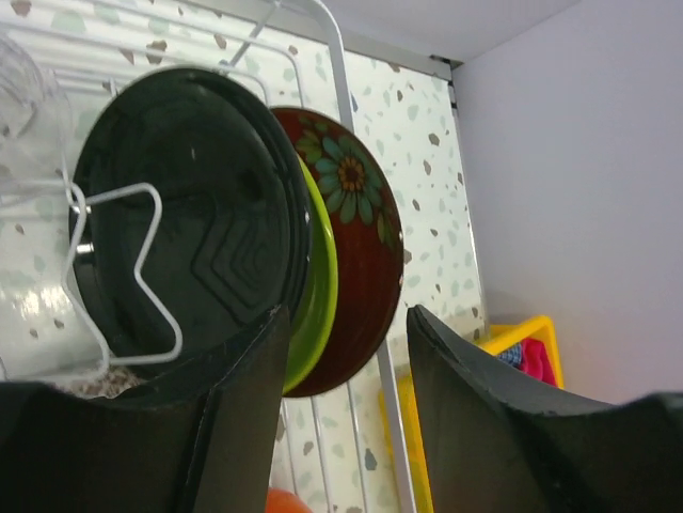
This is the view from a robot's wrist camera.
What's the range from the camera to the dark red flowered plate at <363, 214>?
20.0 centimeters
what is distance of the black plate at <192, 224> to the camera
19.6 centimeters
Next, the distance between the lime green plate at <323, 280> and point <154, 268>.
8.4 centimeters
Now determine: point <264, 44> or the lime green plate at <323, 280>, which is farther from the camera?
point <264, 44>
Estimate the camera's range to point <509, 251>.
53.4 centimeters
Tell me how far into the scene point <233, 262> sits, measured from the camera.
19.0 centimeters
